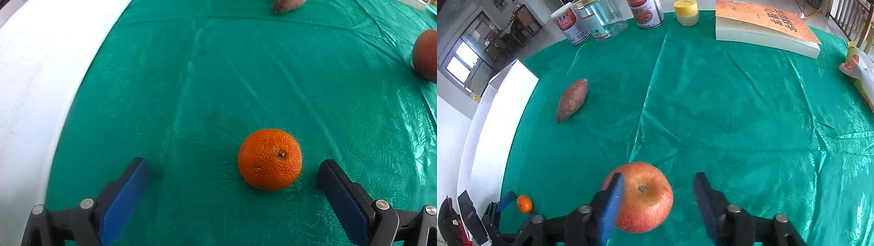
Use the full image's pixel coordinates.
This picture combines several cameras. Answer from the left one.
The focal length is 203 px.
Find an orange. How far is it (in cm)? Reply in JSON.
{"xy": [270, 163], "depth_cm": 9.0}
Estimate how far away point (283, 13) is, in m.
0.213
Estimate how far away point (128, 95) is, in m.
0.143
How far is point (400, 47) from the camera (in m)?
0.190
